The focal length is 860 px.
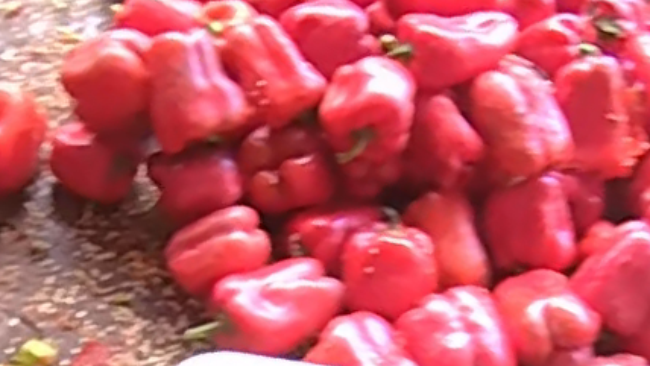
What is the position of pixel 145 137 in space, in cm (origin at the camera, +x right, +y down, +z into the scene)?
(-17.5, -4.4, 84.9)

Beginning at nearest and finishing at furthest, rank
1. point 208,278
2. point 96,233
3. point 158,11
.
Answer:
point 208,278, point 96,233, point 158,11

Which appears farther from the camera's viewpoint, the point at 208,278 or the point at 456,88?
the point at 456,88

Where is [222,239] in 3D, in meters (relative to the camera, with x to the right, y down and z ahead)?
(-0.092, 0.051, 0.780)

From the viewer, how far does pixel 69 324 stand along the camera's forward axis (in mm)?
800

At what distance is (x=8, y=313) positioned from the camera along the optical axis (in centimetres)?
80.2

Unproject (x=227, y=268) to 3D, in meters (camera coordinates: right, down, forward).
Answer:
(-0.088, 0.077, 0.784)

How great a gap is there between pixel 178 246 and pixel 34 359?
0.511ft

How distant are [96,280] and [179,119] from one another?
17.8 centimetres

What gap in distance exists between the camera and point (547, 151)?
816mm

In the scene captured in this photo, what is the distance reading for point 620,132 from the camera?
863 millimetres

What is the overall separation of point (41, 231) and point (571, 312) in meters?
0.51

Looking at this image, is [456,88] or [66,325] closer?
[66,325]

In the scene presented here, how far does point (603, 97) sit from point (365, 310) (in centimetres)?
33.2

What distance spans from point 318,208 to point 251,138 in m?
0.10

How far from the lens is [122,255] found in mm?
851

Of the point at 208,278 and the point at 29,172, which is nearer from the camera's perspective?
the point at 208,278

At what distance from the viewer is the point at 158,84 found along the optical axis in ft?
2.60

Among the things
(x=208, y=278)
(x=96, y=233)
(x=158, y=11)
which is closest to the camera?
(x=208, y=278)

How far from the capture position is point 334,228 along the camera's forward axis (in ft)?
2.69

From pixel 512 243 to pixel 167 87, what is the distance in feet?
1.19

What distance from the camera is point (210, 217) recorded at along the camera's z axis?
79.5cm

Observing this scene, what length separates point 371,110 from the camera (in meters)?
0.80
